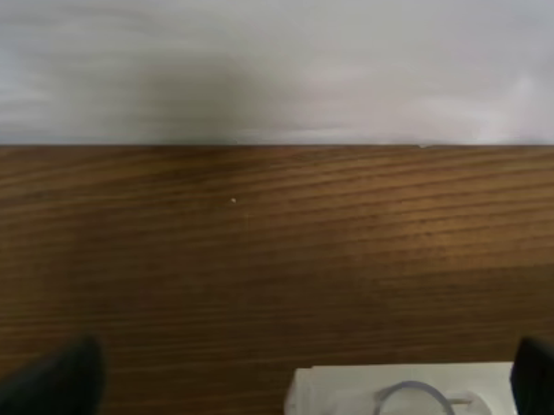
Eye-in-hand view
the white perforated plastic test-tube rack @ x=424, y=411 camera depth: 12.0 cm
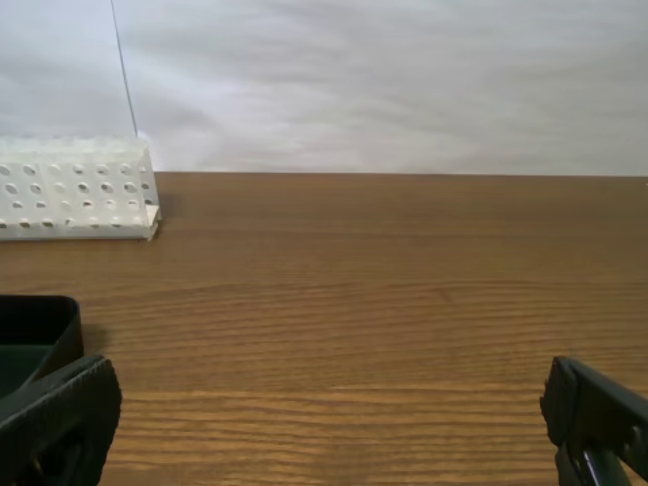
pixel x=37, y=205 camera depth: 44.1 cm
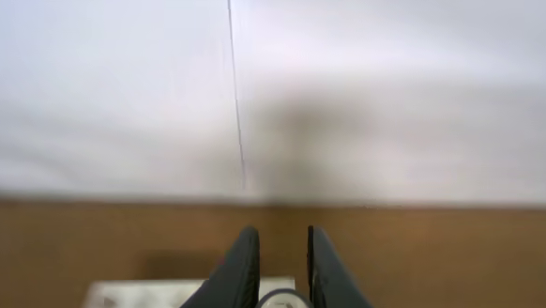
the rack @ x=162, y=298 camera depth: 28.1 cm
